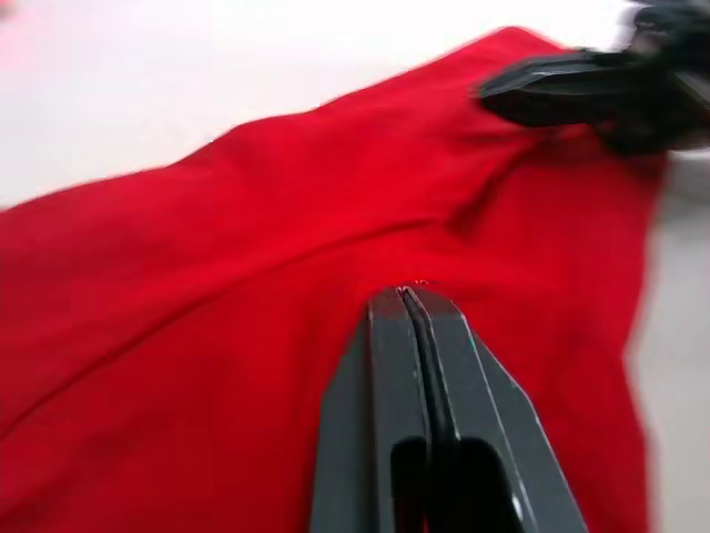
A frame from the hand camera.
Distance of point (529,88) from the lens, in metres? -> approx. 0.180 metres
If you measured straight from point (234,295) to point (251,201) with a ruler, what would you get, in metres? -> approx. 0.047 metres
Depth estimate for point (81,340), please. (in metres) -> approx. 0.103 metres
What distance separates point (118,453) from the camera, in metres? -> approx. 0.087 metres
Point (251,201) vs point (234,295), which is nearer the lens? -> point (234,295)
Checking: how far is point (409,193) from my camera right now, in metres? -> approx. 0.161 metres
